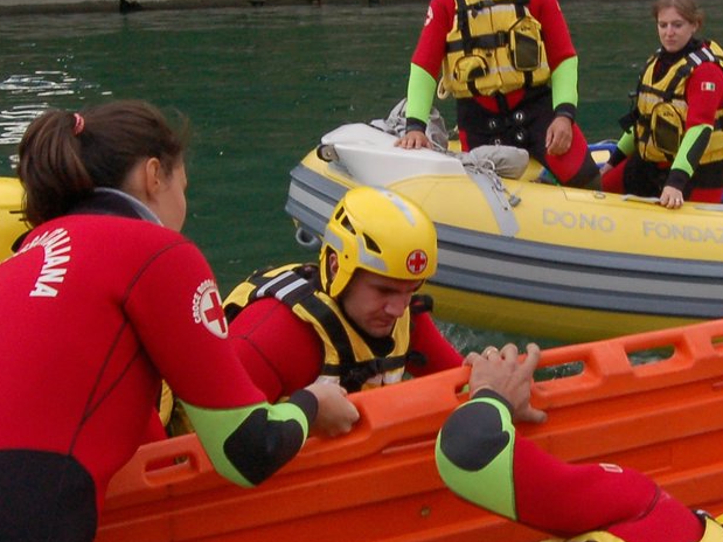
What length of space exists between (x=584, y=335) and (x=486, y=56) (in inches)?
53.2

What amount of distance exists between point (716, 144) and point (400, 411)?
365 cm

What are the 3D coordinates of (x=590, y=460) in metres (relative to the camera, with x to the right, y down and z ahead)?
(0.56, 0.46, 3.23)

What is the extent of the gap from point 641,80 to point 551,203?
958 mm

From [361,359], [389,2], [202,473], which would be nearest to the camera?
[202,473]

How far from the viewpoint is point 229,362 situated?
8.05 ft

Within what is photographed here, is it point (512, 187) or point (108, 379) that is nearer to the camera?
point (108, 379)

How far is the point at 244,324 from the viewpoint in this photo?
3388 mm

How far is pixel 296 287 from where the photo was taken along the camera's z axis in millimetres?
3458

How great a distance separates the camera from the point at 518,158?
589cm

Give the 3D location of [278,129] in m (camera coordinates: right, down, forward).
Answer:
(-0.67, -1.18, 11.19)

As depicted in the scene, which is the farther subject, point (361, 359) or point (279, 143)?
point (279, 143)

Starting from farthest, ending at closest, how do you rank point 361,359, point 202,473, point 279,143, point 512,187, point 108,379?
point 279,143, point 512,187, point 361,359, point 202,473, point 108,379

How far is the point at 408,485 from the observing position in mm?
3032

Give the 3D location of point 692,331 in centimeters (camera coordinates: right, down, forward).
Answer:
(83, 15, 330)

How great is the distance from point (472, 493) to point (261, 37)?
14.2 meters

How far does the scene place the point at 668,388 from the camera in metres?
3.26

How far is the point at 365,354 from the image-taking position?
136 inches

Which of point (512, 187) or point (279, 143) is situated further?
point (279, 143)

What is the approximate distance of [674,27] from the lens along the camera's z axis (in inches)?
237

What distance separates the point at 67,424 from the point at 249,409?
1.19 ft

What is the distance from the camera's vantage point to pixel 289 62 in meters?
14.5

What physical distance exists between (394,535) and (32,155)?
3.89 feet
